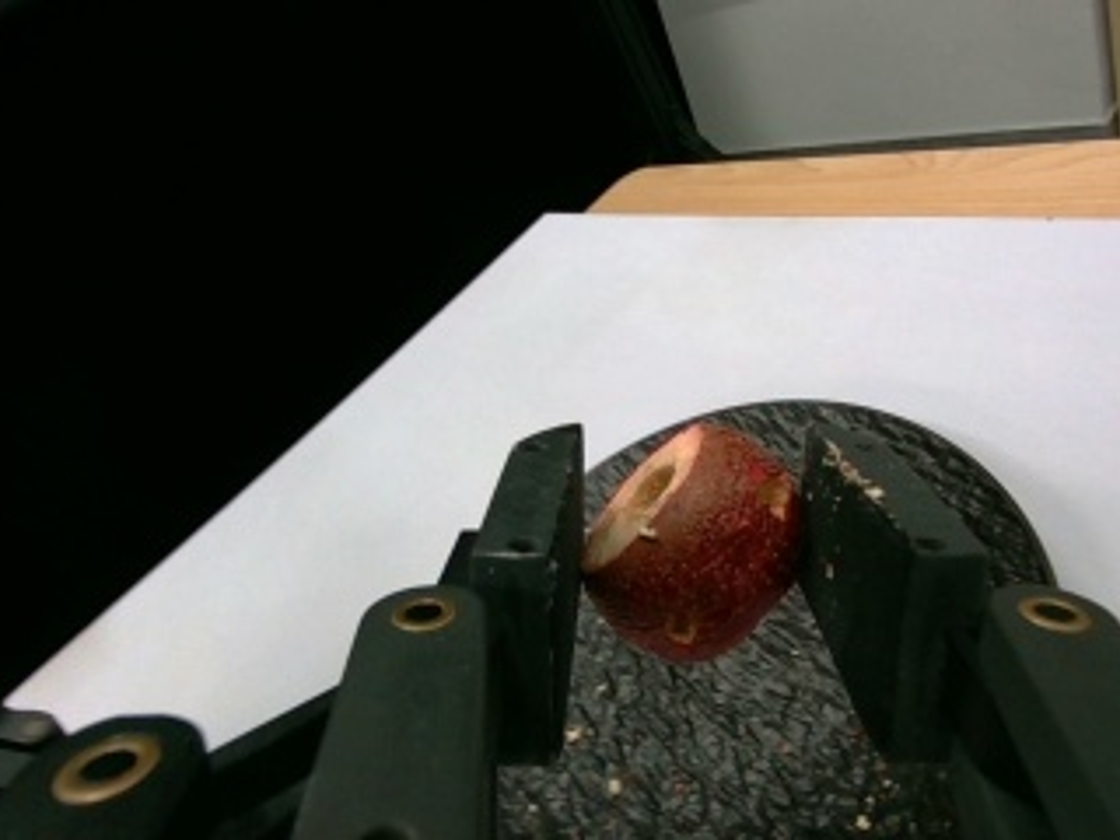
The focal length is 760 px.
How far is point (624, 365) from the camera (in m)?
0.424
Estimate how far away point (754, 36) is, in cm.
173.8
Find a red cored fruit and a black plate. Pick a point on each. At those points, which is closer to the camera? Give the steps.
Red cored fruit: pixel (691, 540), depth ~ 8.8 cm
Black plate: pixel (719, 747), depth ~ 22.9 cm
Compare the depths: 8.8 < 22.9
Closer to the camera: red cored fruit
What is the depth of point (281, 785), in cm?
6.1
